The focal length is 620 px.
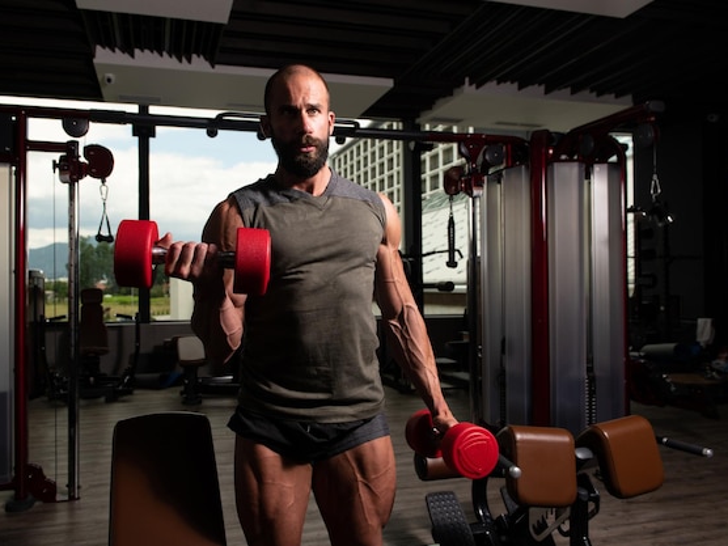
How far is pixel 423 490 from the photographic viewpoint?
3.24 metres

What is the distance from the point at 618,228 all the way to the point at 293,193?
8.42 feet

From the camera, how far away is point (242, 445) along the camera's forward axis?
1.31 meters

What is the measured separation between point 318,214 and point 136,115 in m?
2.09

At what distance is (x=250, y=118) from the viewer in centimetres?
314

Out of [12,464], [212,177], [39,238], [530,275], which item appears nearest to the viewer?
[12,464]

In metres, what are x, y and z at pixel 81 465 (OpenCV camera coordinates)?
(-1.66, 1.13, 3.66)

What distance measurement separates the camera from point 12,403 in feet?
9.44

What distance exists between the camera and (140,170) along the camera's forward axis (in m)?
6.29

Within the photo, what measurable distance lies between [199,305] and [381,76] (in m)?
4.47

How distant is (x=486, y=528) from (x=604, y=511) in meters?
0.96

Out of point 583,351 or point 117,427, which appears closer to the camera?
point 117,427

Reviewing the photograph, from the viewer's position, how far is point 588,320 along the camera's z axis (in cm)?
339

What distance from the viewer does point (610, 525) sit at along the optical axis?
2761 mm

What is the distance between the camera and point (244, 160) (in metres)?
6.15

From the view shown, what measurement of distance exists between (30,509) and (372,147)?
5.67m

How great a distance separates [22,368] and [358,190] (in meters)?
2.24

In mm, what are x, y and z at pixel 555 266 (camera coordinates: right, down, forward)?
(1041, -35, 3385)

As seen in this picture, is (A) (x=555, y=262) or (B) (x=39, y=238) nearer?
(A) (x=555, y=262)

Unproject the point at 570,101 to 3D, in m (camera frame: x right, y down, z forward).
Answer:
(1.96, -1.63, 5.92)

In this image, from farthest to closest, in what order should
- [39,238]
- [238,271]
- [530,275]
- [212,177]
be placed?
[212,177] > [39,238] > [530,275] > [238,271]

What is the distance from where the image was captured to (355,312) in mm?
1324
